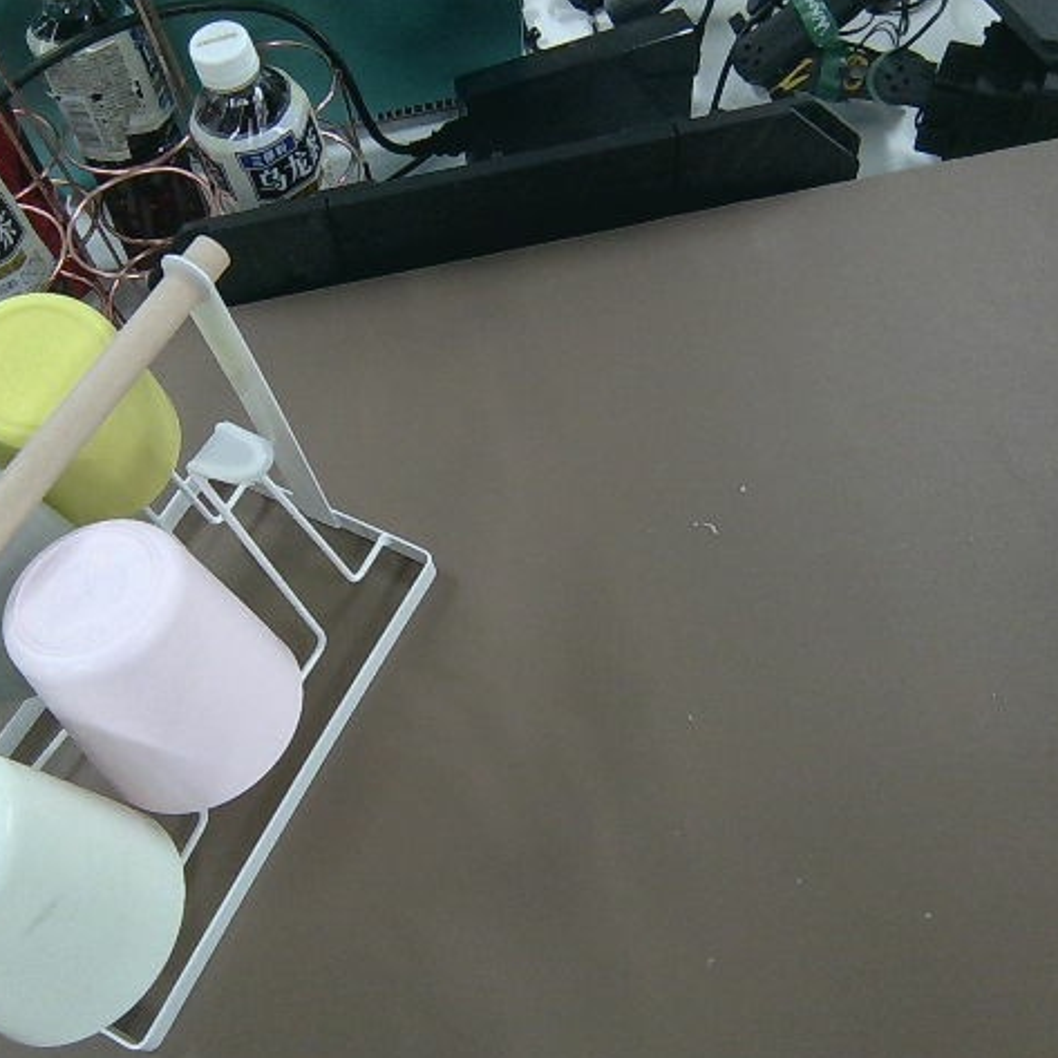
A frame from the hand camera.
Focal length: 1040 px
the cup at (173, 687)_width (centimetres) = 6.3
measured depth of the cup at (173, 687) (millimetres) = 309
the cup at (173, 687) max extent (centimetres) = 10.0
